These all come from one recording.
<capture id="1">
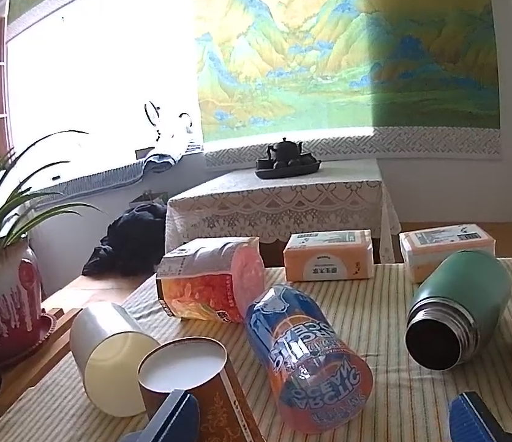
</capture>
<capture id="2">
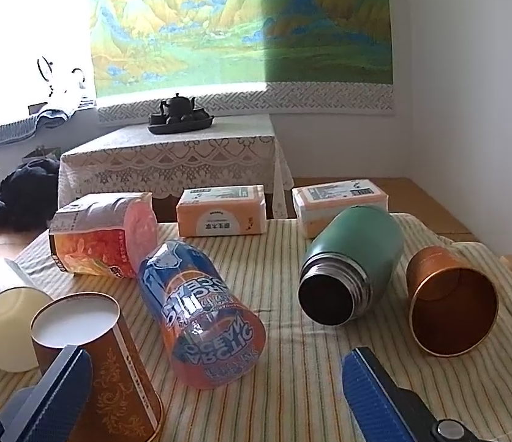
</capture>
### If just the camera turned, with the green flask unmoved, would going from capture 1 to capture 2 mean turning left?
no

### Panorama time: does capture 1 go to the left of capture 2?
yes

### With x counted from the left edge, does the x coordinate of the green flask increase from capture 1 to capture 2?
no

